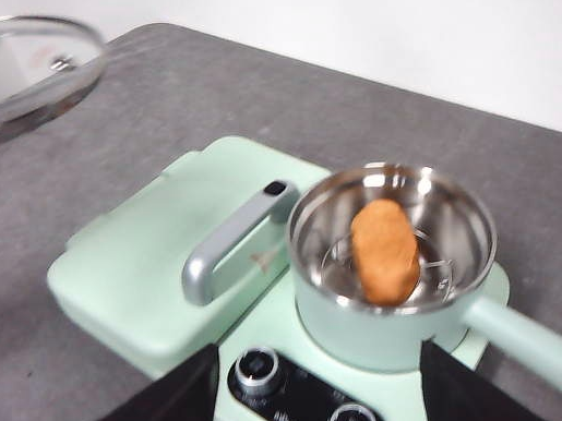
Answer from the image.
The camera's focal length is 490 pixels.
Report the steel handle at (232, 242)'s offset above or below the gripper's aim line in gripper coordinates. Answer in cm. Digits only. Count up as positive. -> -7.2
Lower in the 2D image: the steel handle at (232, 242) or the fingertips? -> The fingertips.
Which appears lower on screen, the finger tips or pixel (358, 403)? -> Pixel (358, 403).
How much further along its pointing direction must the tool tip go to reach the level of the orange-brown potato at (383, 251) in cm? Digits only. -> 23.1
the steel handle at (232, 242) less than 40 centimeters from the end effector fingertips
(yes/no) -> Yes.
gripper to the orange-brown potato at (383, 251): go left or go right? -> right
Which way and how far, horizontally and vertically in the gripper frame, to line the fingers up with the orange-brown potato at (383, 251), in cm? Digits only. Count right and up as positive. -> [4.8, -6.7]
